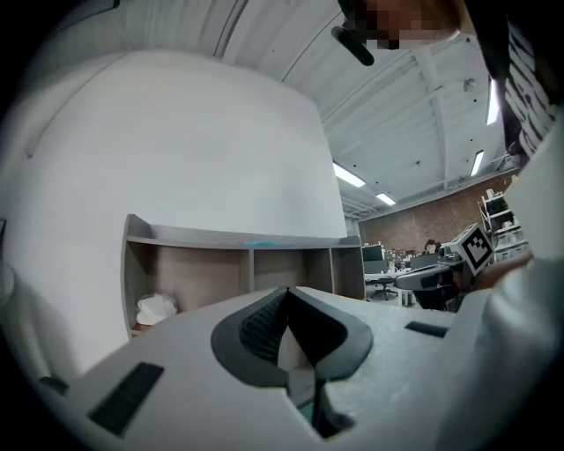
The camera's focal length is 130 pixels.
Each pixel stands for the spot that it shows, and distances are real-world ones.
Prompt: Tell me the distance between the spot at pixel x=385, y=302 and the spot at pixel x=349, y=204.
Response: about 3048mm

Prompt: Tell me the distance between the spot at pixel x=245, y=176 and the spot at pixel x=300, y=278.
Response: about 494mm

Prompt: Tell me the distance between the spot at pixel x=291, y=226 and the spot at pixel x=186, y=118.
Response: about 694mm

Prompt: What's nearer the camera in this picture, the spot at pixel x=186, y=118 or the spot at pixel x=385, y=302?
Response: the spot at pixel x=186, y=118

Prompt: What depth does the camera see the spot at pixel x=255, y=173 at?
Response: about 548mm

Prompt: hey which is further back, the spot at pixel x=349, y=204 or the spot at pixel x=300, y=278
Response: the spot at pixel x=349, y=204

